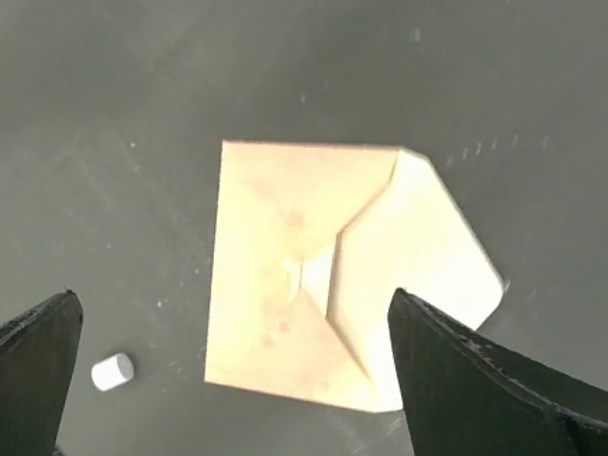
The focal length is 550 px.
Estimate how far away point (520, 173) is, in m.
0.319
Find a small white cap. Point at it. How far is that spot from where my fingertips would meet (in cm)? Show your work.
Where the fingertips would meet: at (236, 306), depth: about 14.9 cm
Small white cap: at (113, 370), depth: about 37.2 cm
Ahead = object depth - fingertip depth = 37.2 - 14.9 = 22.3 cm
Right of the fingertips: about -8.9 cm
Down from the fingertips: about 7.4 cm
Distance = sqrt(ahead^2 + right^2 + down^2) = sqrt(22.3^2 + (-8.9)^2 + 7.4^2) = 25.1 cm
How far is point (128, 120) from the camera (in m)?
0.384
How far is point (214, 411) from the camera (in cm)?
37.0
